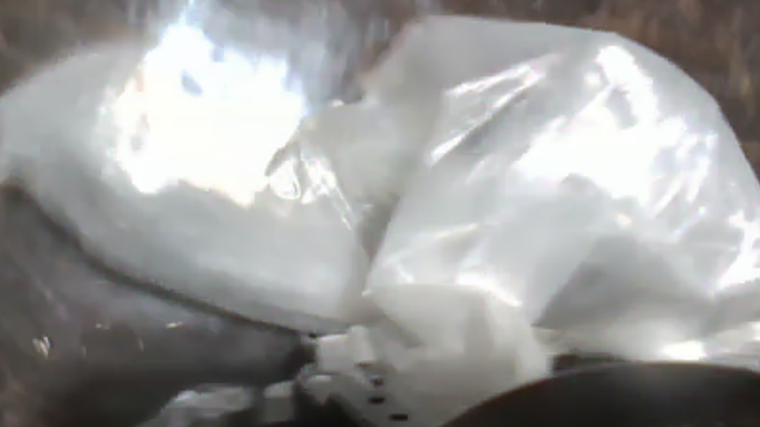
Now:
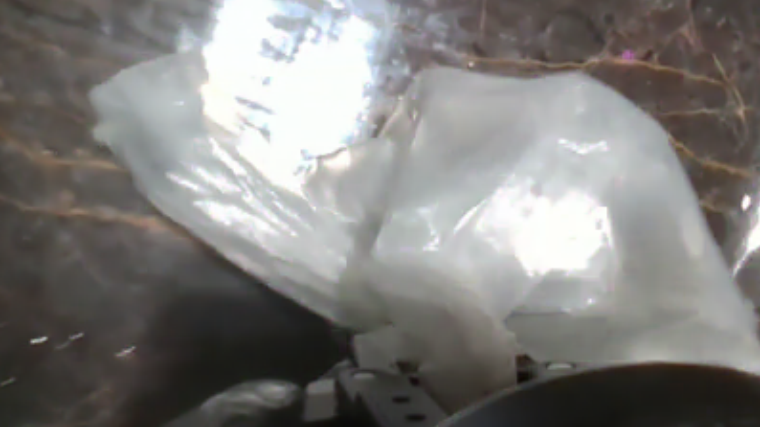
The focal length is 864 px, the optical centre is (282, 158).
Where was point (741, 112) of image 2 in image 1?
[746, 84]
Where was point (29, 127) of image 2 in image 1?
out of view
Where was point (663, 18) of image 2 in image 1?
out of view
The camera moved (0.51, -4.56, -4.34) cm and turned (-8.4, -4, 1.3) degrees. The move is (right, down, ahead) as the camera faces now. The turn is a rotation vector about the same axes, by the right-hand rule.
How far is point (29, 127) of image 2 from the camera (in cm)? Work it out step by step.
In image 1: out of view, so can't triangulate
Depth ≈ 28.0 cm
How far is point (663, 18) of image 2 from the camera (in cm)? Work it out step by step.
In image 1: out of view, so can't triangulate
Depth ≈ 29.1 cm
